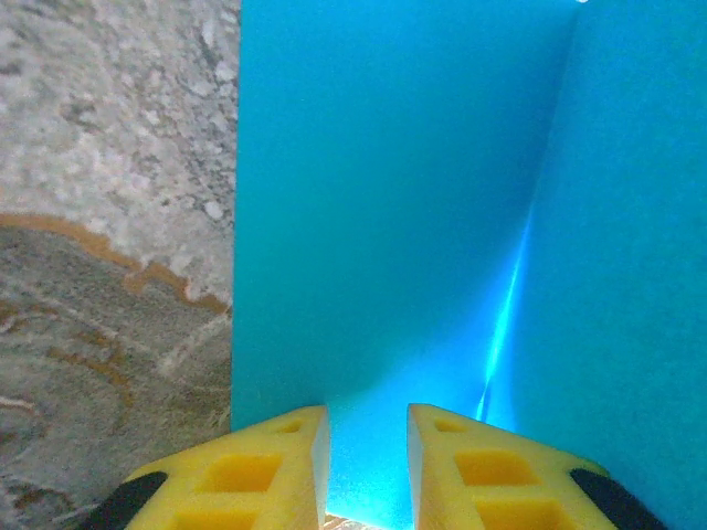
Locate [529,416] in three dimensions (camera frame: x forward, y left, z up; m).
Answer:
(0.094, -0.037, -0.033)

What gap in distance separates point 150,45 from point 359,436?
0.290ft

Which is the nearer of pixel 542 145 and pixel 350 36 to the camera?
pixel 350 36

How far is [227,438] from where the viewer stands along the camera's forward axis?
0.07 metres

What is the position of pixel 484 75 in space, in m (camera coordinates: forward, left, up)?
(0.091, -0.026, 0.040)

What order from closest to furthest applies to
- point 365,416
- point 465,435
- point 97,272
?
point 97,272 → point 465,435 → point 365,416

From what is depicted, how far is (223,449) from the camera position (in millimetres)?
70

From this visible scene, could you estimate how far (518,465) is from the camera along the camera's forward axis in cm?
6.7

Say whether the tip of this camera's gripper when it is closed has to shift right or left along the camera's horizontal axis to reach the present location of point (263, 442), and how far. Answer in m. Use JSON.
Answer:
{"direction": "left", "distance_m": 0.017}

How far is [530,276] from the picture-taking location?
0.348 feet

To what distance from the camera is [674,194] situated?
6.0 centimetres

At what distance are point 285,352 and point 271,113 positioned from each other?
42mm

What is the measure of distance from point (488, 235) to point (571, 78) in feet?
0.13

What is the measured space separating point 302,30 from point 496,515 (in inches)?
2.85

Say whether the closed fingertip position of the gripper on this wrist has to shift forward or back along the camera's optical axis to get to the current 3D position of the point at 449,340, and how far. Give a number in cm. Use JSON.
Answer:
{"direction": "forward", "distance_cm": 1.9}

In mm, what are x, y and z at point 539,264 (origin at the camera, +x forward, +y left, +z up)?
(102, -43, 0)

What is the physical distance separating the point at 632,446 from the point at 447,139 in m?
0.06

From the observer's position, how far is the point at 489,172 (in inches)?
3.99

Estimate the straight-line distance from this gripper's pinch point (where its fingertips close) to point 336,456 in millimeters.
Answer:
14

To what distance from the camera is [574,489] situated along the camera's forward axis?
0.06 meters

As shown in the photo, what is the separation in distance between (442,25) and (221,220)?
0.06 m

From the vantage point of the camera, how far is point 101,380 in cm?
5.7

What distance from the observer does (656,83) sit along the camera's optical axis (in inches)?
2.63

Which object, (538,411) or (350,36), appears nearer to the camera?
(350,36)

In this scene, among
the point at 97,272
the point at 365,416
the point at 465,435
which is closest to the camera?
the point at 97,272

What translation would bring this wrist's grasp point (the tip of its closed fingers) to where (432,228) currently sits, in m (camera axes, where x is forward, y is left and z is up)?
(0.004, -0.015, 0.043)

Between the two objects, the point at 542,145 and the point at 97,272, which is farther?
the point at 542,145
